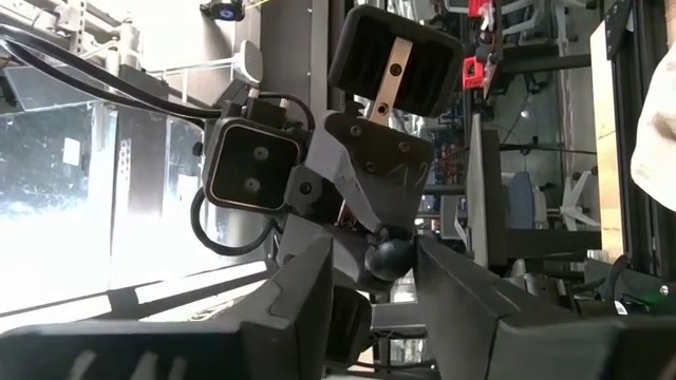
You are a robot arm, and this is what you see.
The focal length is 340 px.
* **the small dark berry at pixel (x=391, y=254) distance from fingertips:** 9 mm.
